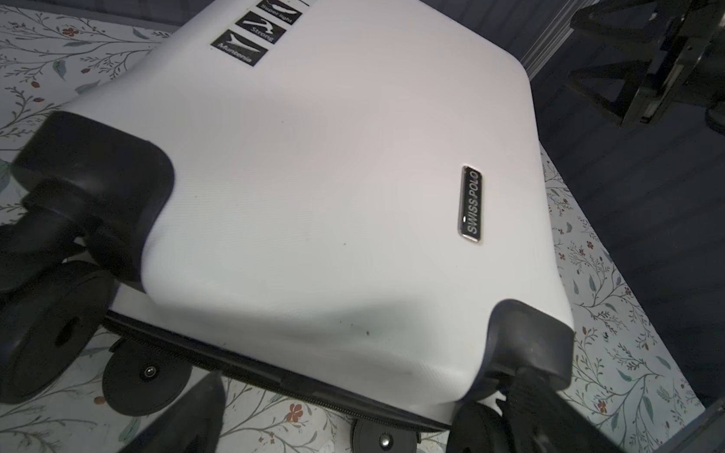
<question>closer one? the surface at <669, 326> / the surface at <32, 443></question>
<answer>The surface at <32, 443></answer>
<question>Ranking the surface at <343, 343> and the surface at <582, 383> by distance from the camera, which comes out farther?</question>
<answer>The surface at <582, 383></answer>
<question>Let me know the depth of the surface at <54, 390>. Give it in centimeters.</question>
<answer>24.4cm</answer>
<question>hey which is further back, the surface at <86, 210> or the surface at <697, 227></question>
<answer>The surface at <697, 227></answer>
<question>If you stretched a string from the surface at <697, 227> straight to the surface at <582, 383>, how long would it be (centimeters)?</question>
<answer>35.0cm</answer>
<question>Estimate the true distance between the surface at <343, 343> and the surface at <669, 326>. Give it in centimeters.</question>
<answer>72.9cm</answer>
